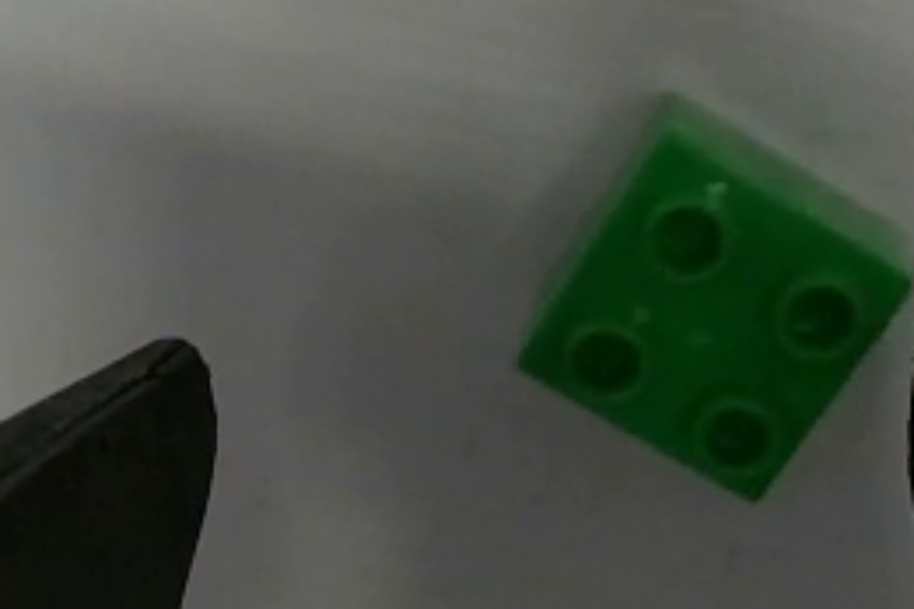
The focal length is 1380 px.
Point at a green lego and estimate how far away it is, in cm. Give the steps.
Location: (726, 288)
Opposite edges: (590, 225), (843, 383)
Size in the image = sqrt((843 - 590)**2 + (383 - 225)**2) = 298 px
Real size ~ 3.2 cm
Distance = focal length * real size / size in the image = 1380 * 3.2 / 298 = 14.8 cm
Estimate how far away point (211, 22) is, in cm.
16.2
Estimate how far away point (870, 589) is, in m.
0.177
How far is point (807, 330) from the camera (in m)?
0.146
